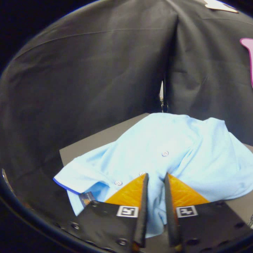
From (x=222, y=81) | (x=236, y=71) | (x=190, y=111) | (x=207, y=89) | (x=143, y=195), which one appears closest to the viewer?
(x=143, y=195)

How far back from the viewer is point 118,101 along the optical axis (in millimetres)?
492

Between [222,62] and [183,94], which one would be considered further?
[183,94]

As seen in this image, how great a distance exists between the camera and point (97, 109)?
1.547 feet

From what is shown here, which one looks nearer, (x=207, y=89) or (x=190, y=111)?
(x=207, y=89)

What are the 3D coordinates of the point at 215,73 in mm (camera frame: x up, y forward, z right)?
(258, 310, 328)

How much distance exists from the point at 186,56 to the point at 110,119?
48.1cm

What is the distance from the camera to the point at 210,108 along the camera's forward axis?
0.40 metres

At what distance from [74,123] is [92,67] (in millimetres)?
262

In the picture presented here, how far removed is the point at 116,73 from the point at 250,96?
1.787 ft

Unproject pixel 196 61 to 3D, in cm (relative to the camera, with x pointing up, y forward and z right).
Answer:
(33.8, 36.0, 27.2)

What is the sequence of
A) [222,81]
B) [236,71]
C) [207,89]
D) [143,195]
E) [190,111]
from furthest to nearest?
[190,111] > [207,89] > [222,81] > [236,71] > [143,195]

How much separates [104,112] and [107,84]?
0.14 meters

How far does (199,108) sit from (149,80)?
28.0 centimetres

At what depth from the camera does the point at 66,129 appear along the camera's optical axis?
1.477ft

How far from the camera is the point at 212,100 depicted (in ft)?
1.23

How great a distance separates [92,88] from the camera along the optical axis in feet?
1.41

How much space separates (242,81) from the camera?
225 millimetres

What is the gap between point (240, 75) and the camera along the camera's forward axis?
0.731 ft

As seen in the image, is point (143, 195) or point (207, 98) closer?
point (143, 195)

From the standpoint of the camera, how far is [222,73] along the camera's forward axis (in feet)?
0.93

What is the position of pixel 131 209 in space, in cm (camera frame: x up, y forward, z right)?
(-6.7, 6.3, -0.2)

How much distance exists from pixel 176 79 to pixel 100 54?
1.254 feet
